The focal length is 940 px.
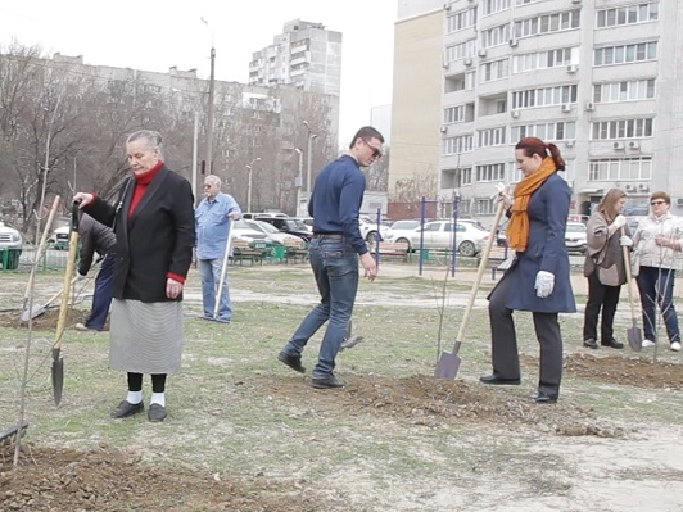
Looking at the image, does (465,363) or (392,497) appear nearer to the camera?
(392,497)

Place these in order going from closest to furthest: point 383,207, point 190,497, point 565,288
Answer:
point 190,497, point 565,288, point 383,207

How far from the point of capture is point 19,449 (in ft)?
15.4

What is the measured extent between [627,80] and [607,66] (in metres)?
1.80

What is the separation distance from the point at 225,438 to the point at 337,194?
216cm

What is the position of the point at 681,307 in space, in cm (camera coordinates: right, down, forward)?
(612, 93, 1753)

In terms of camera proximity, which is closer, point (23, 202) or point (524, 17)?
point (23, 202)

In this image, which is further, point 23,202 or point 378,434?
point 23,202

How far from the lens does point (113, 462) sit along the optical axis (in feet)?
15.3

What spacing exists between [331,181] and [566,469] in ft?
8.92

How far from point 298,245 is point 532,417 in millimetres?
24959

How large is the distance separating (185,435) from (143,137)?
6.01 feet

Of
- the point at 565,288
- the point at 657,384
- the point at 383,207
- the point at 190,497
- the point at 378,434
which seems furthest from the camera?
the point at 383,207

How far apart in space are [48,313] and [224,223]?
233 cm

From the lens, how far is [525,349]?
10.2 meters

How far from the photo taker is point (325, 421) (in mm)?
6048

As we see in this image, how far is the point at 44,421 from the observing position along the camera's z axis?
5660 millimetres

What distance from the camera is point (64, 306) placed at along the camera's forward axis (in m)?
5.46

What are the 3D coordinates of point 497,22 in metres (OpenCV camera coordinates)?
(11.45, -17.26, 70.64)

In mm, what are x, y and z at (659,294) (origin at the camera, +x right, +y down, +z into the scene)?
(3441, 421, 10526)

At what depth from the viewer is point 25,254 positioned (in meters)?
27.1

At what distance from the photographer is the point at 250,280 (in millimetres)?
21381

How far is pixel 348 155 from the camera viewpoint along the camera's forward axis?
23.2ft
